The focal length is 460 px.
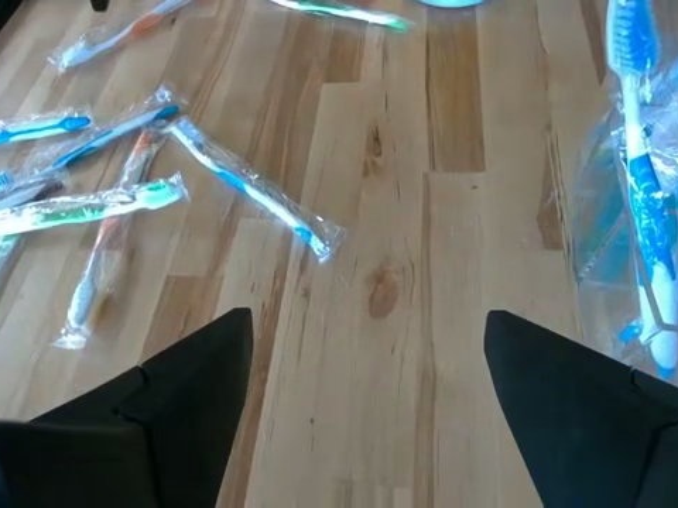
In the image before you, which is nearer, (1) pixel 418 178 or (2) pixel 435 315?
(2) pixel 435 315

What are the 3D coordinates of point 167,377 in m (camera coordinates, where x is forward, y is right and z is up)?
(0.072, -0.027, -0.020)

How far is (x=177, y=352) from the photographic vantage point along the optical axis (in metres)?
0.082

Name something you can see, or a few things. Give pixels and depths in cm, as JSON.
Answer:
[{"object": "organizer", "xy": [663, 184], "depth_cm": 19.3}]

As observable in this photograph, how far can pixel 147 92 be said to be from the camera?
435 mm

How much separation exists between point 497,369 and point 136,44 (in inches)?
20.40

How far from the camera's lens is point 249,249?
0.328 m

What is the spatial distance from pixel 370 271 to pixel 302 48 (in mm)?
254

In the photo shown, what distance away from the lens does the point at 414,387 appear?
0.263m

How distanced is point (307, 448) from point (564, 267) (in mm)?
191

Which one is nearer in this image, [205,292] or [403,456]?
[403,456]

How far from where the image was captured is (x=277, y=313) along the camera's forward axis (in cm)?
29.8

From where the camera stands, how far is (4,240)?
35.8 centimetres

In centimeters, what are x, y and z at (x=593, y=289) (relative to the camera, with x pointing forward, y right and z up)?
(27.8, 15.4, -2.2)

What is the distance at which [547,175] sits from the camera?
32.5 centimetres

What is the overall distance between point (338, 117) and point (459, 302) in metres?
0.190

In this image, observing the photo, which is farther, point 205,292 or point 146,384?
point 205,292

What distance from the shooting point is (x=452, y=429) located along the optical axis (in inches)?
9.80
